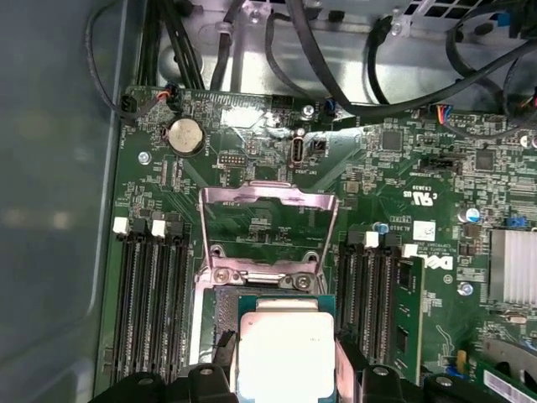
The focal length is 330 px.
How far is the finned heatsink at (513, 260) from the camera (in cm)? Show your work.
Real size ≈ 4.1 cm
Edge pixels: (512, 302), (514, 230)
Apparent size = √((514 - 512)² + (302 - 230)²) = 72 px
Depth = focal length · real size / apparent size = 330 · 4.1 / 72 = 18.8 cm
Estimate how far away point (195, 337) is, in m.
0.189
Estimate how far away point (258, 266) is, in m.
0.185
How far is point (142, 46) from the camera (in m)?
0.215
